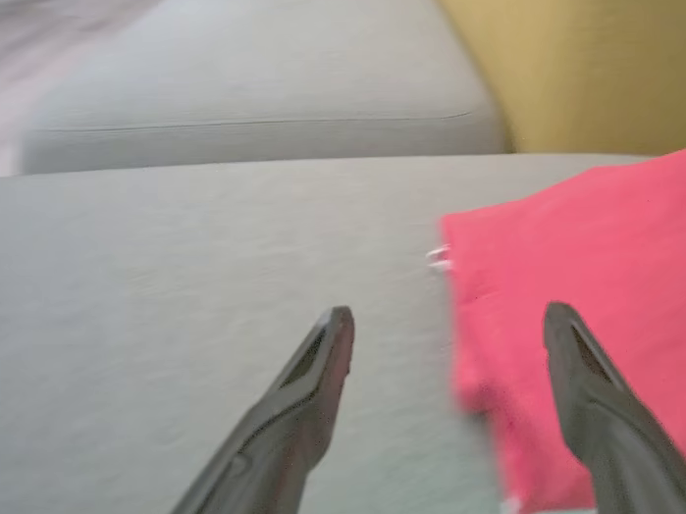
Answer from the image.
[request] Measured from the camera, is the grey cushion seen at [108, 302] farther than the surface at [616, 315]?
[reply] Yes
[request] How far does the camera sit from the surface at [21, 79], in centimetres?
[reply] Roughly 178.2 centimetres
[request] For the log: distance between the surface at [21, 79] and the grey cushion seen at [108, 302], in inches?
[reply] Roughly 74.0 inches
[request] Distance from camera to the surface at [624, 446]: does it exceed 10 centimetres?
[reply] No
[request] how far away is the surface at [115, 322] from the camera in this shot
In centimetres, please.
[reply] Roughly 23.8 centimetres
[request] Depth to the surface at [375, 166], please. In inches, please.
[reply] Roughly 14.4 inches
